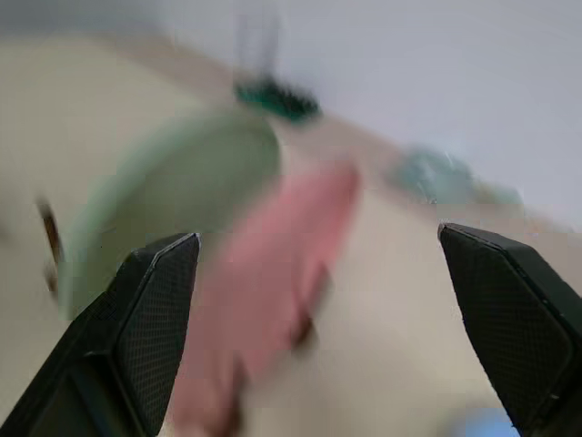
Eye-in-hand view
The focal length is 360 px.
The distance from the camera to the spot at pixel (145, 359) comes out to 2.6 inches.
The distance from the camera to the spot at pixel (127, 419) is 2.5 inches.
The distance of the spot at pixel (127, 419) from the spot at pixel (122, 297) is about 0.8 inches.
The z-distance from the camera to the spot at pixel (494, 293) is 3.0 inches.
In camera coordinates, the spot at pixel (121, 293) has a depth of 2.5 inches.
